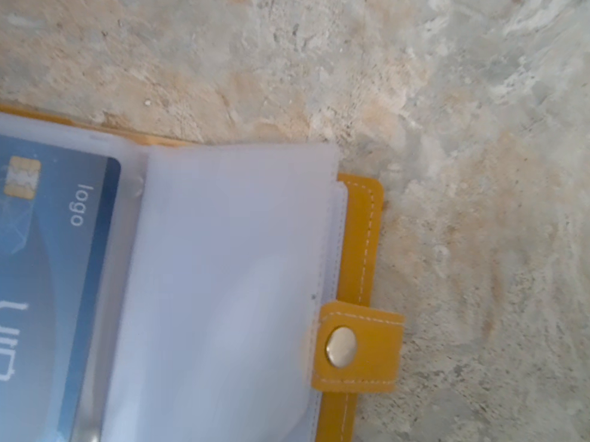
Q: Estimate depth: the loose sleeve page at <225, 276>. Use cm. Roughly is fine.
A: 12 centimeters
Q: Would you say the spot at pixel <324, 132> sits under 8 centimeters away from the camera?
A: No
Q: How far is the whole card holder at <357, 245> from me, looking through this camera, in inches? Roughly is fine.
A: 5 inches
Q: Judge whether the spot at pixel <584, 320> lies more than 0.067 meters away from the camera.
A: Yes
